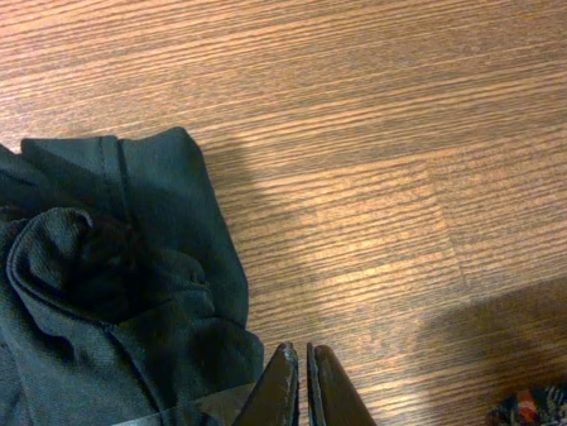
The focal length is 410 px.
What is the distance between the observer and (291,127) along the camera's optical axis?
0.18m

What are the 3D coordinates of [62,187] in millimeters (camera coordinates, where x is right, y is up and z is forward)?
(-72, 8, 138)

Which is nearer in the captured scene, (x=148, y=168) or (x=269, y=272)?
(x=148, y=168)

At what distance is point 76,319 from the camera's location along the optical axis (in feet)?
0.34

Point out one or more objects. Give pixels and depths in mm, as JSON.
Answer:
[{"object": "black garment", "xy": [51, 290], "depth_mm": 105}]

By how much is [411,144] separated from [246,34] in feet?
0.31

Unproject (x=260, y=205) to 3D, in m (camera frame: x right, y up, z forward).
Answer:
(-0.009, 0.003, 0.178)

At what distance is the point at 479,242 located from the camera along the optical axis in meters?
0.17

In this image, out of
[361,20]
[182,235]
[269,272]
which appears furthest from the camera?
[361,20]

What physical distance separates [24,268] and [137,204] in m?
0.05

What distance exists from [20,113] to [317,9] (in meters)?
0.15

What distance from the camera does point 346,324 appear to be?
16.5 cm

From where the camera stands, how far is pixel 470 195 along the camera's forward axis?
0.17m

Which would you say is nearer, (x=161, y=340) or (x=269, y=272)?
(x=161, y=340)

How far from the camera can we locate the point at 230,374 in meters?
0.12

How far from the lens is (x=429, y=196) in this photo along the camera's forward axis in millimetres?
173

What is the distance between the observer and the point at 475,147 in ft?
0.58

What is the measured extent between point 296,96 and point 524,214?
113 millimetres
